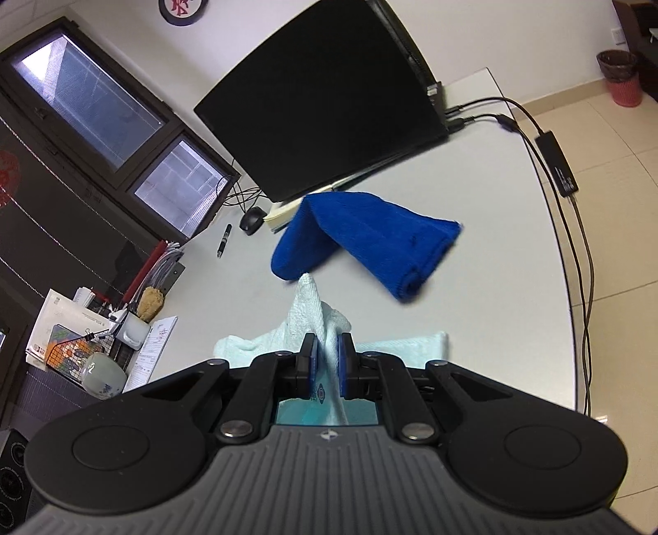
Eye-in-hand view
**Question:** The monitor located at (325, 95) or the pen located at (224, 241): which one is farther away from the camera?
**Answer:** the pen

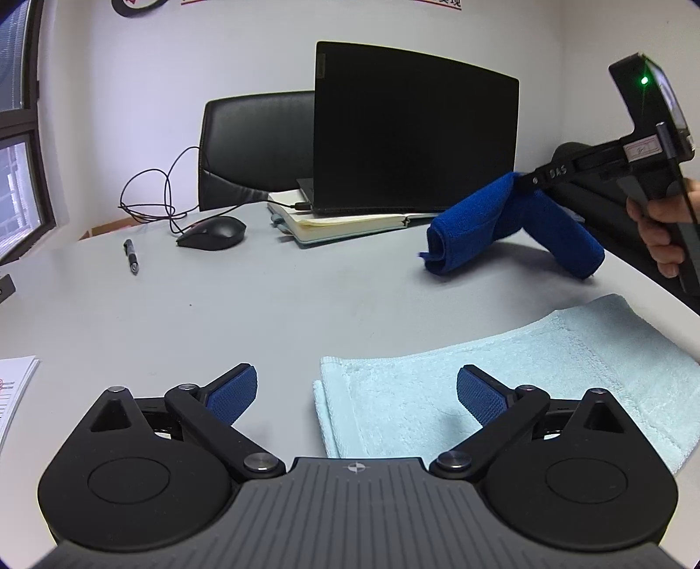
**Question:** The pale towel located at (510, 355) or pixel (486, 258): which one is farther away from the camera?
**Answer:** pixel (486, 258)

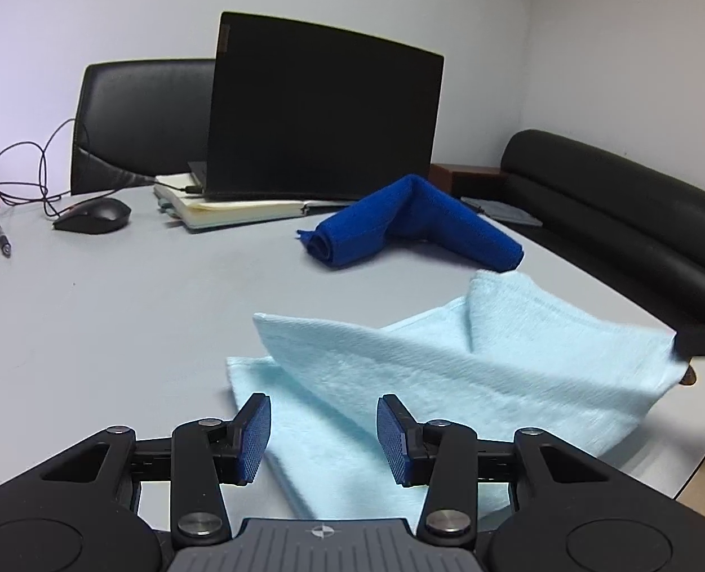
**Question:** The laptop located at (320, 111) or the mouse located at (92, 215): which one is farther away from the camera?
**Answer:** the laptop

